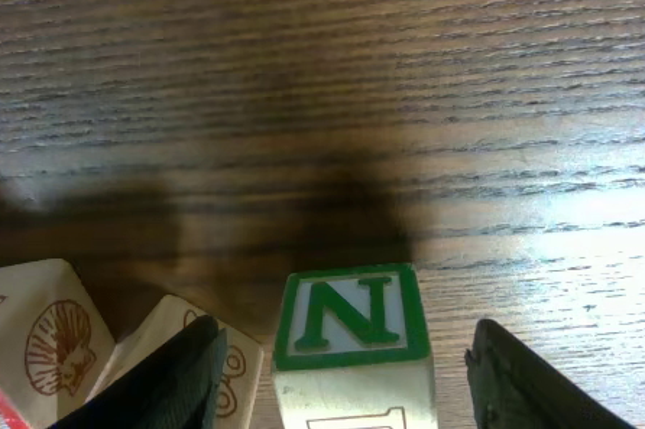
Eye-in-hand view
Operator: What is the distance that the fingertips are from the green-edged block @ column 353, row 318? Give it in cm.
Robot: 0.7 centimeters
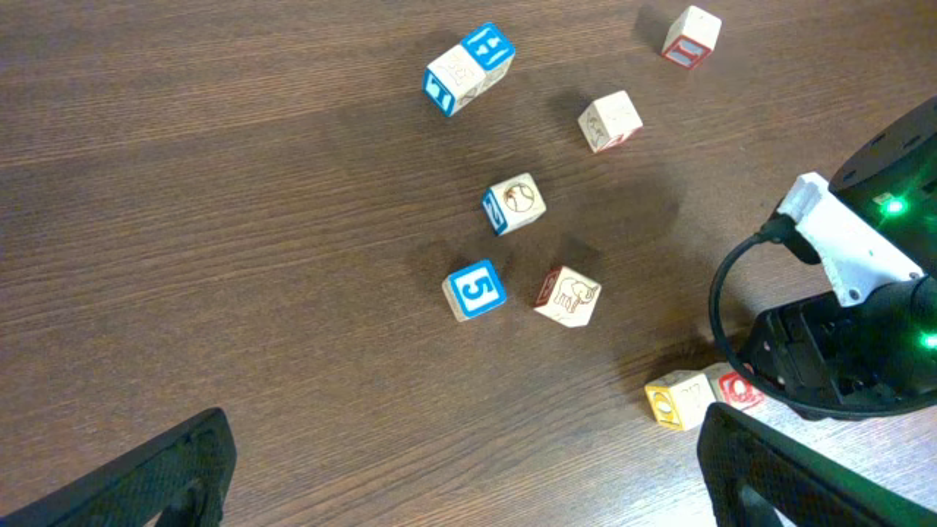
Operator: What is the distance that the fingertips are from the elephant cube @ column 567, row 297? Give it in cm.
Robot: 23.0 centimeters
